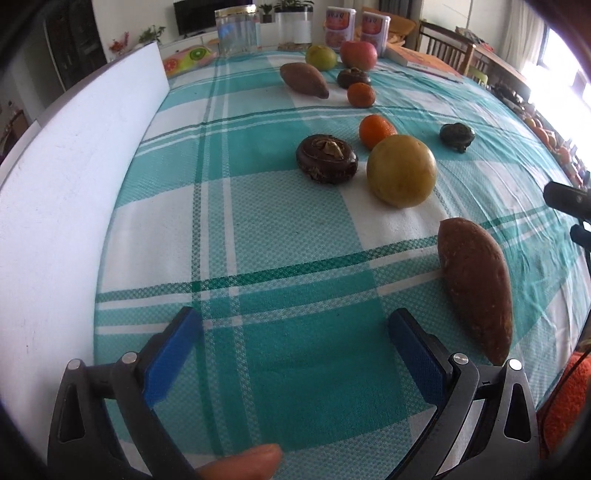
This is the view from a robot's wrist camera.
To grasp the dark brown fruit seen at (327,159), the gripper must open about 0.044 m.
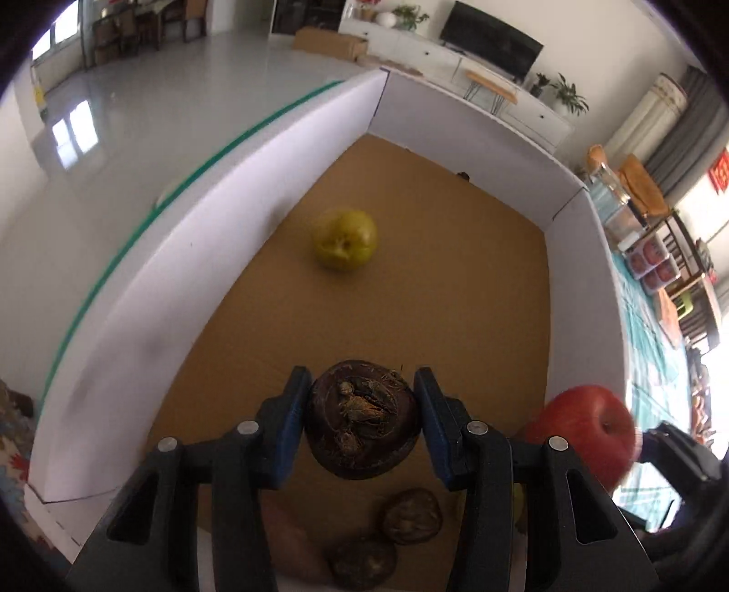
To grasp the green-yellow pear seen at (345,239), the gripper must open about 0.045 m.
